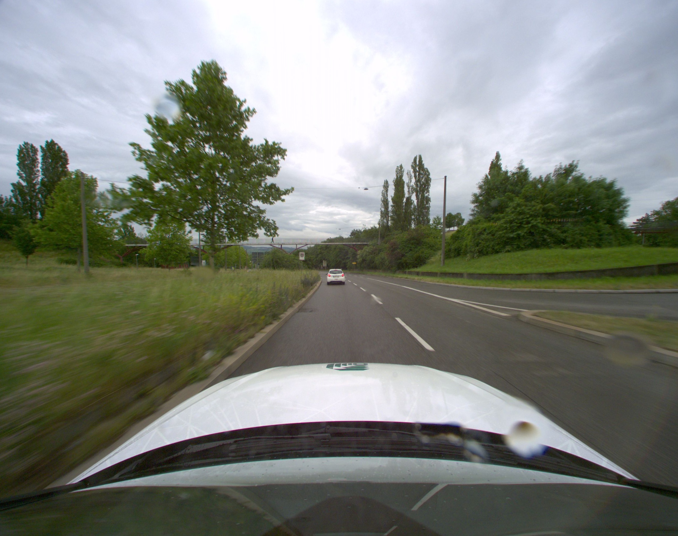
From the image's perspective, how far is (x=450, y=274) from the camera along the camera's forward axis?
78.1ft

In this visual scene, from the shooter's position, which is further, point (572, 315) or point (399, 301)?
point (399, 301)

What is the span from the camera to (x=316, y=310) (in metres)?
9.50

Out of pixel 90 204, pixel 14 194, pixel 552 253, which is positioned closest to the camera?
pixel 552 253

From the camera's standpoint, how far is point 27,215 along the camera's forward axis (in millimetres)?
49377

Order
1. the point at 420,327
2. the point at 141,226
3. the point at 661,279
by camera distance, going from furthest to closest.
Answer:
1. the point at 661,279
2. the point at 141,226
3. the point at 420,327

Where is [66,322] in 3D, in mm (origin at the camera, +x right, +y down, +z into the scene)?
(-3845, 759, 3521)

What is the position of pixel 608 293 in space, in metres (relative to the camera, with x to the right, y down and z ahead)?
(12.41, 1.24, 11.92)

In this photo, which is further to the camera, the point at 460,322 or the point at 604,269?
the point at 604,269

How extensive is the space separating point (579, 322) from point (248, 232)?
46.1 feet

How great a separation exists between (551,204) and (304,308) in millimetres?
22628

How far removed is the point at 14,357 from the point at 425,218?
2790 inches

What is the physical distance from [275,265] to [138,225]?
25496 millimetres

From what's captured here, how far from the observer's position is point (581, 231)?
2137cm

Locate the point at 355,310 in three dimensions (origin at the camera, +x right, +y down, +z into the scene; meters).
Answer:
(0.42, 1.56, 9.25)

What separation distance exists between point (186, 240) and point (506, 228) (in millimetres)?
50510

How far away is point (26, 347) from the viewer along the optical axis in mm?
2516

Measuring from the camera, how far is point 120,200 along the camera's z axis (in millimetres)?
9387

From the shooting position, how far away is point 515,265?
19.1 metres

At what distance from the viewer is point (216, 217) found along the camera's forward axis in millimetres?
11785

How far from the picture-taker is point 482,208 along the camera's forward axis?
2904 centimetres

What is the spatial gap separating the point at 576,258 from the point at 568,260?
1.74 ft

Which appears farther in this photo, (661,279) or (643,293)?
(661,279)
